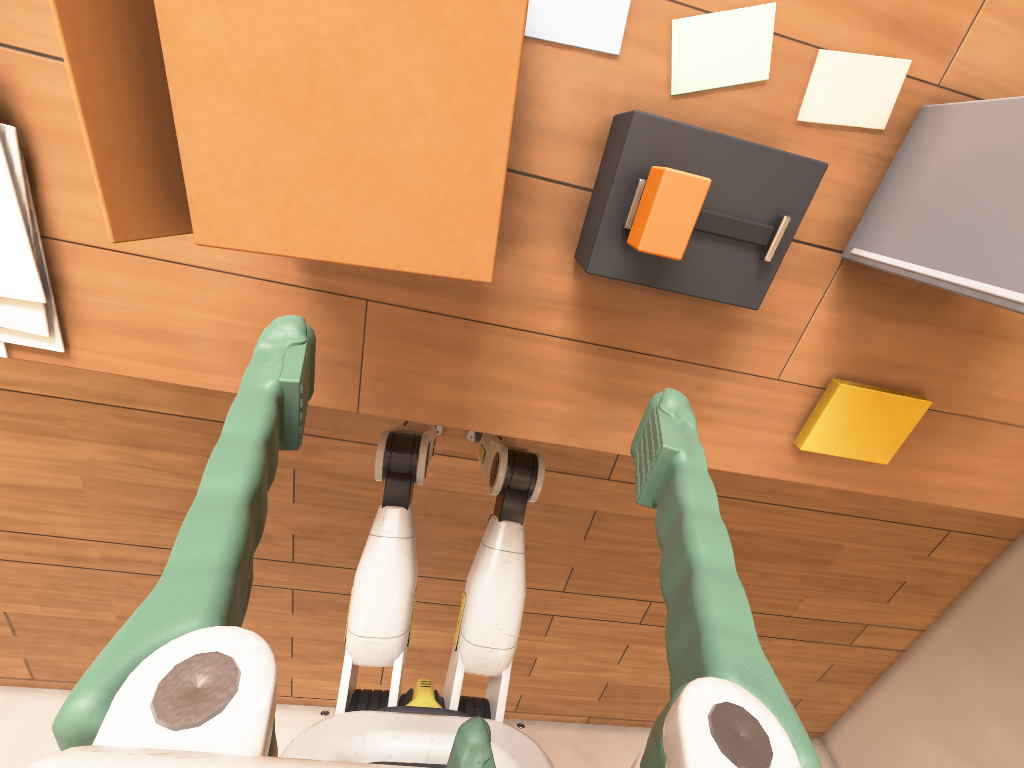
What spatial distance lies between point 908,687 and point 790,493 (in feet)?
4.40

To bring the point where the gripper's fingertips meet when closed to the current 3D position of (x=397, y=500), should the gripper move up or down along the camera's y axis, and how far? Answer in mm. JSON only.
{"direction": "down", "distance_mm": 201}

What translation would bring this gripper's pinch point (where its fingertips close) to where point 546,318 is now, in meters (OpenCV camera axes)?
(0.045, -0.068, 0.279)

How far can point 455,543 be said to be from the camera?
1611 mm

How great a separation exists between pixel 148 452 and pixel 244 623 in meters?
0.81

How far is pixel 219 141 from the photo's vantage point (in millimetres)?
248

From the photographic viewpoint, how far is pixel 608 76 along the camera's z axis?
36.4 centimetres

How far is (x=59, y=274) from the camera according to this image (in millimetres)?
412

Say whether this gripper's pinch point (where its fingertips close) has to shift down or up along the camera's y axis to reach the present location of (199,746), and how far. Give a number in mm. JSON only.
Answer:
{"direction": "down", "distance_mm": 40}

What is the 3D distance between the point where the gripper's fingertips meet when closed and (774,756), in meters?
0.13

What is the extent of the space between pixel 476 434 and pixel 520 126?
0.99 meters

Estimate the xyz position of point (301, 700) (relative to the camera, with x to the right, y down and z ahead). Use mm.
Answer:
(-926, 1392, 1999)

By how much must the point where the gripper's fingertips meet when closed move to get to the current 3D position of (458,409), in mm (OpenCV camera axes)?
(-48, 26, 322)

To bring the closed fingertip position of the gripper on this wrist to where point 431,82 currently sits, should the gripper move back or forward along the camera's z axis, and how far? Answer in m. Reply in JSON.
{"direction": "forward", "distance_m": 0.064}

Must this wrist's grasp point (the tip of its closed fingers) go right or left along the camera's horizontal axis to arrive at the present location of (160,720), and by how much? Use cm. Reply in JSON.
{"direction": "left", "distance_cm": 3.1}

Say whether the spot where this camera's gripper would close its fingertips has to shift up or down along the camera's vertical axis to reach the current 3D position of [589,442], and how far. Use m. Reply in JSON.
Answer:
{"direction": "down", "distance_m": 0.066}

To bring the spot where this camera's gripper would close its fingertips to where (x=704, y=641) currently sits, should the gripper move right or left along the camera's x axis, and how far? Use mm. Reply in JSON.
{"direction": "right", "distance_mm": 47}

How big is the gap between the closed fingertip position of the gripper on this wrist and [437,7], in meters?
0.20

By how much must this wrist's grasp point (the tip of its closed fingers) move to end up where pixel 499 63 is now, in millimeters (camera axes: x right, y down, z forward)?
(4, -170, 61)

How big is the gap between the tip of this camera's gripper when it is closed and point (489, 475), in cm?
74.9
